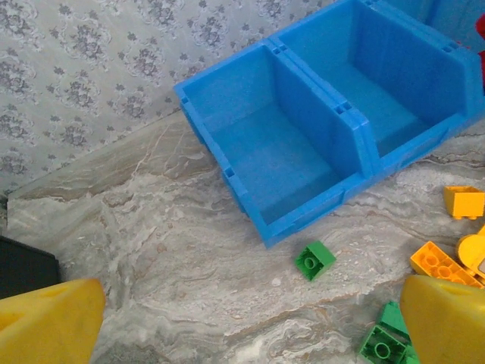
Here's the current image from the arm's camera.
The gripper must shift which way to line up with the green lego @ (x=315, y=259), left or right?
Right, I think.
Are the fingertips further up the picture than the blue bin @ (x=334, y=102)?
No.
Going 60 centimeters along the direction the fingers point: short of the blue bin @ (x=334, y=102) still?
No.
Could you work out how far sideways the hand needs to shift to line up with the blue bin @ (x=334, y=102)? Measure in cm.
Around 9.6 centimeters right.
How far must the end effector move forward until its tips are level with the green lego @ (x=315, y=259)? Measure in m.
Still 0.207 meters.
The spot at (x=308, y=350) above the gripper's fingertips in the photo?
No.
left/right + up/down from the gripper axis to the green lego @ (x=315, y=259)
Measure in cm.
It's 7.7 centimeters right and 16.0 centimeters down in the gripper's frame.
